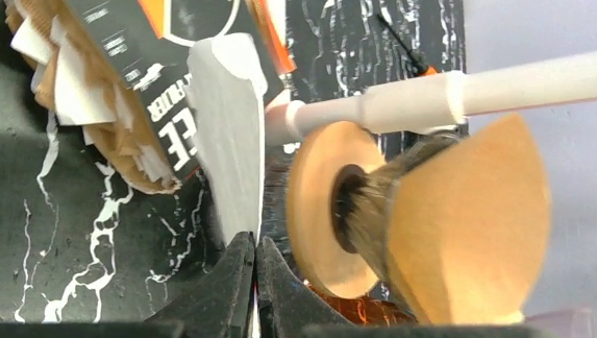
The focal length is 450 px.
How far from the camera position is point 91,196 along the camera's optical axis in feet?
0.890

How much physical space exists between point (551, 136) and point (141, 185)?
2.489ft

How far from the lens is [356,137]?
1.056 ft

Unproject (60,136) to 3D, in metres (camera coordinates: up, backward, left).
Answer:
(0.020, -0.259, 0.143)

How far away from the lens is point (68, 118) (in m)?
0.239

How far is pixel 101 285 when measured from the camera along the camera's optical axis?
27.1cm

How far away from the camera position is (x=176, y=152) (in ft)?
0.863

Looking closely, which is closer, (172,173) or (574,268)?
(172,173)

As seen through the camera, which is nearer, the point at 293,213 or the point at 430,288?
the point at 430,288

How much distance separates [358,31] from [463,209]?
0.392 m

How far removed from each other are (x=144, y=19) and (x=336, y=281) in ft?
0.639

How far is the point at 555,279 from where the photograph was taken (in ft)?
2.581

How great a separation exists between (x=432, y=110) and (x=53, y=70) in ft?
0.729

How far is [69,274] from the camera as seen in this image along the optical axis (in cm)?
25.5

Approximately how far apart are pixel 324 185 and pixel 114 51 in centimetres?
14.5

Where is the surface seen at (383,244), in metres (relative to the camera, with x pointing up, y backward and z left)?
(-0.039, -0.233, -0.043)

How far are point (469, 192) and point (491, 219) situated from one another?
0.88 inches

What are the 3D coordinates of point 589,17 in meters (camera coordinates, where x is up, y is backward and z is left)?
(0.255, -0.806, -0.488)

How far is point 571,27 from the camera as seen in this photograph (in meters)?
0.819

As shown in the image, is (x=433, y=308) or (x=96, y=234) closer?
(x=433, y=308)

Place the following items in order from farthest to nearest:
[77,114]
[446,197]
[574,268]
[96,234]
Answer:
[574,268] → [96,234] → [77,114] → [446,197]

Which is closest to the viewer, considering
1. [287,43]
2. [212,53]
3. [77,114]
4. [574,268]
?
[212,53]

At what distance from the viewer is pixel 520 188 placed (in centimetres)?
24.3
